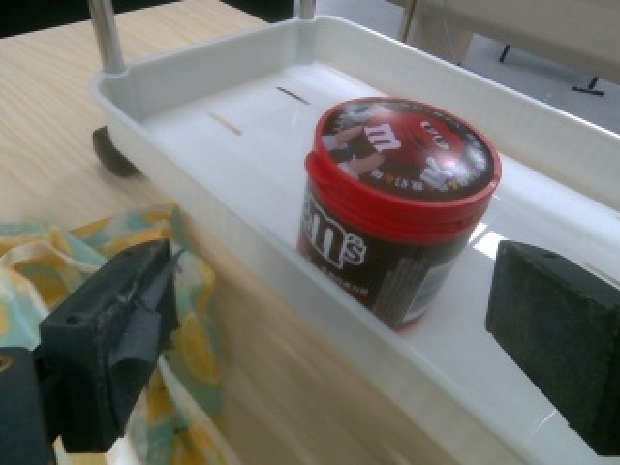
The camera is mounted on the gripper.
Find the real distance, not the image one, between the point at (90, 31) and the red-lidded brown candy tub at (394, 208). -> 18.7in
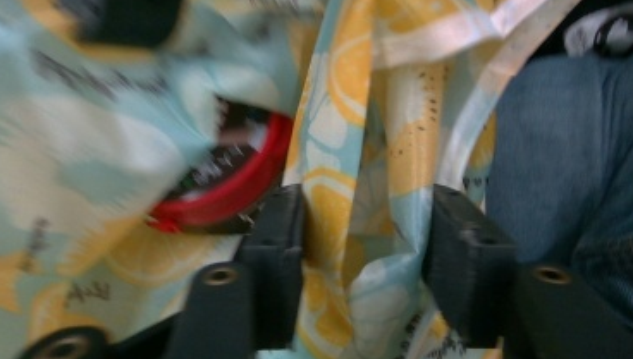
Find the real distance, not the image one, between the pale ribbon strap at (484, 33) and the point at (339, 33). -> 1.2in
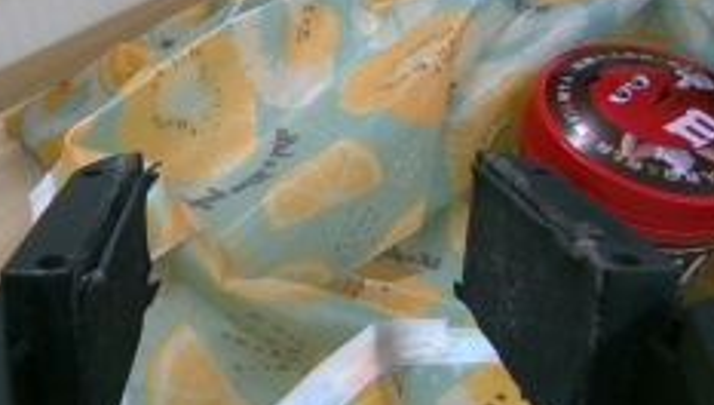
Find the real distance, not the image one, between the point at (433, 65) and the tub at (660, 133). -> 2.5in
